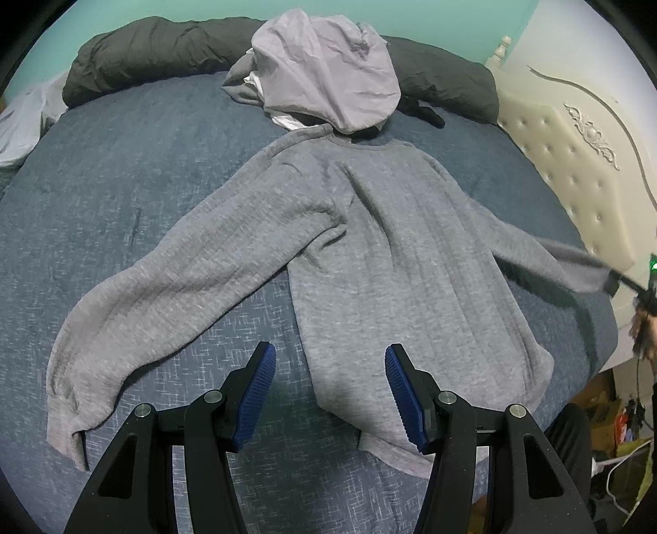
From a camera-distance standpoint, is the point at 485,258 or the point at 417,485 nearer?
the point at 417,485

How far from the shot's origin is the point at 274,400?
0.233 meters

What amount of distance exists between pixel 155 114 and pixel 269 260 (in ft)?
1.702

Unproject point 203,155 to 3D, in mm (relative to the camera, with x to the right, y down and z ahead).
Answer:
(-224, -216, 361)

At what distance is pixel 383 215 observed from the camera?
37.3 cm

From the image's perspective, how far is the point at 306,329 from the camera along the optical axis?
0.268 meters

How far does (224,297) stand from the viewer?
0.846ft

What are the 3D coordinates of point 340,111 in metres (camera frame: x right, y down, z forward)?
(0.019, -0.337, 0.424)

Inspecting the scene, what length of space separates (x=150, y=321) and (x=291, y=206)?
22.2 centimetres

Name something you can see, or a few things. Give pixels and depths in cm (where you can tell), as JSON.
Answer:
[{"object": "cream tufted headboard", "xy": [575, 164]}, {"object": "blue bedspread", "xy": [123, 173]}, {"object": "dark grey duvet roll", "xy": [164, 49]}, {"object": "pale lilac garment", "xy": [329, 78], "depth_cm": 39.8}]

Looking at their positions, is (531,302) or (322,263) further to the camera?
(531,302)

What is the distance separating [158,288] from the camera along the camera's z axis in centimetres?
22.1

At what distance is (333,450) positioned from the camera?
220 millimetres

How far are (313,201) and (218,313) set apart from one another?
183 mm

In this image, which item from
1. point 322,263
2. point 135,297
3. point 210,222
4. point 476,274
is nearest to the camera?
point 135,297

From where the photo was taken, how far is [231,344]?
9.69 inches

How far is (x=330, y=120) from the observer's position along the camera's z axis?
17.17 inches

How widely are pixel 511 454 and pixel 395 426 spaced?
22.4cm
